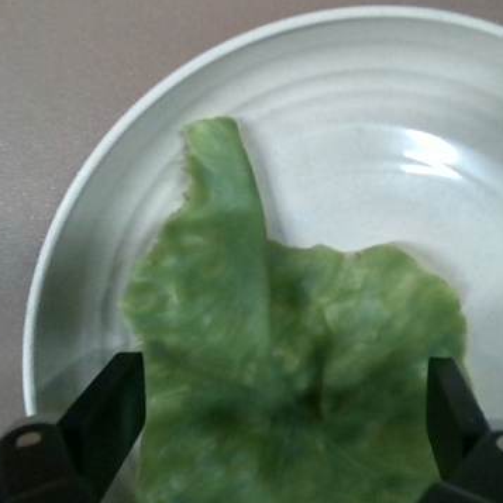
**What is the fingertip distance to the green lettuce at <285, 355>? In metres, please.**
0.013

